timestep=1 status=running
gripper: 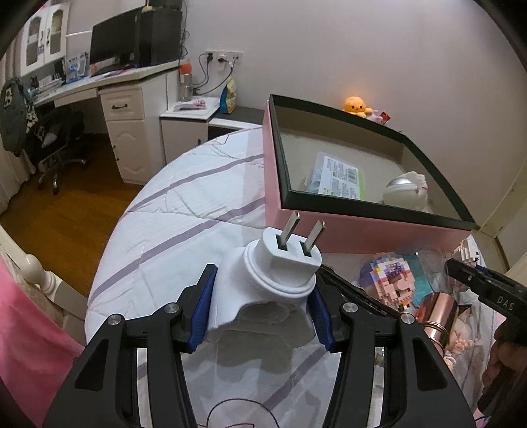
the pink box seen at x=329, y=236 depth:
14.5 cm
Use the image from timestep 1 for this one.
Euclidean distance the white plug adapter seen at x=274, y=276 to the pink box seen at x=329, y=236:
8.0 cm
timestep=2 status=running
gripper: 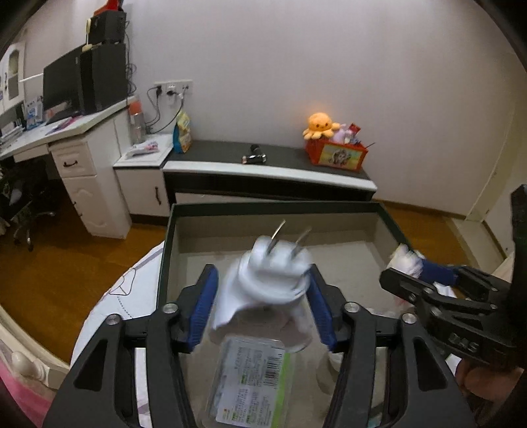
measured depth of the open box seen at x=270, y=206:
22.9 cm
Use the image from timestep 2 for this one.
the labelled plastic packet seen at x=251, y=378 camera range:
11.3 cm
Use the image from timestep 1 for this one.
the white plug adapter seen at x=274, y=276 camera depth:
8.0 cm
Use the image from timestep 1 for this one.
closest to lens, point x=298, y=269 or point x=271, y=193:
Point x=298, y=269
